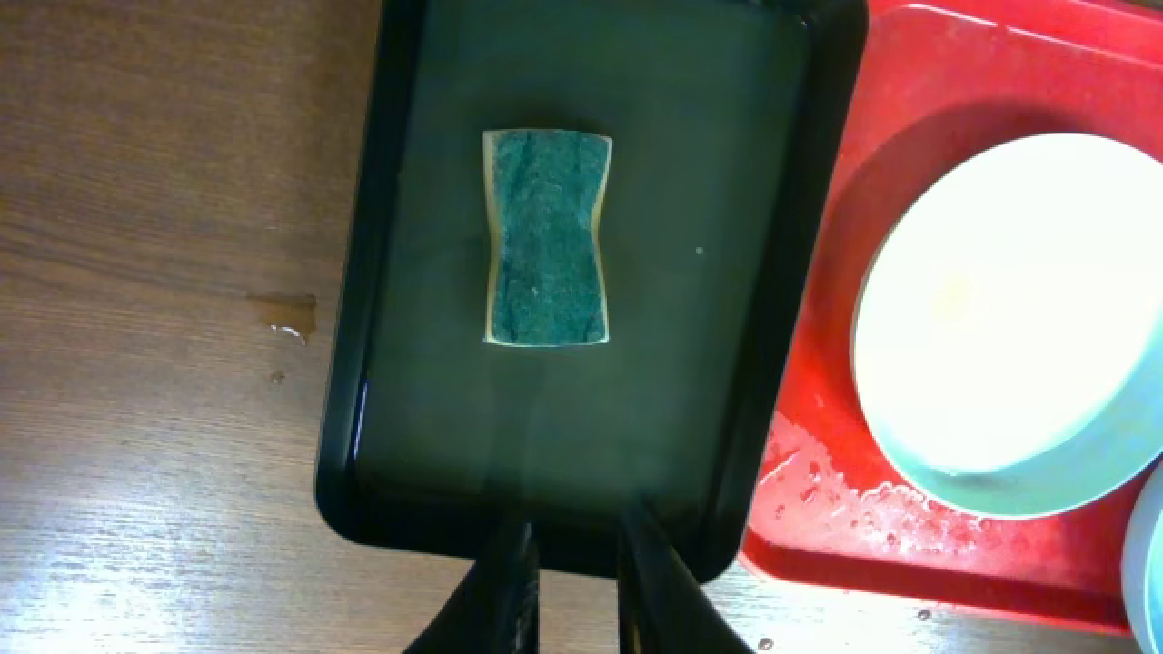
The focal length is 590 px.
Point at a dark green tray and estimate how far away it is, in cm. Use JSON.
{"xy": [478, 429], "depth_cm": 28.4}
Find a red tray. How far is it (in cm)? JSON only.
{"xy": [987, 71], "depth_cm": 28.2}
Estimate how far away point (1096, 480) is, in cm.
30.1
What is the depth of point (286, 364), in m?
0.276
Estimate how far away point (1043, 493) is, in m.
0.303
